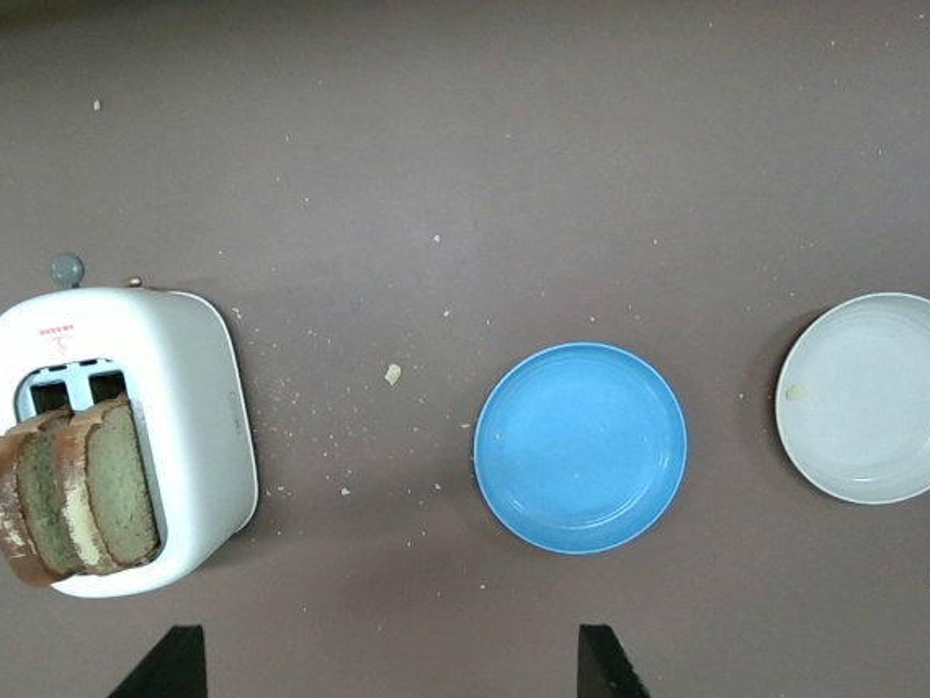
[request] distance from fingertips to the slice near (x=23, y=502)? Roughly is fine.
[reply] Approximately 32 centimeters.
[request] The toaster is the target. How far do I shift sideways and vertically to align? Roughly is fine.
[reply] You'd go 24 centimeters left and 7 centimeters up.
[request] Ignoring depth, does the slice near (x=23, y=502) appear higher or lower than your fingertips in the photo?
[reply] The slice near (x=23, y=502) is higher in the photo.
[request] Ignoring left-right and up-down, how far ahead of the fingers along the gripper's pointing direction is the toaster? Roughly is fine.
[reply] About 28 centimeters.
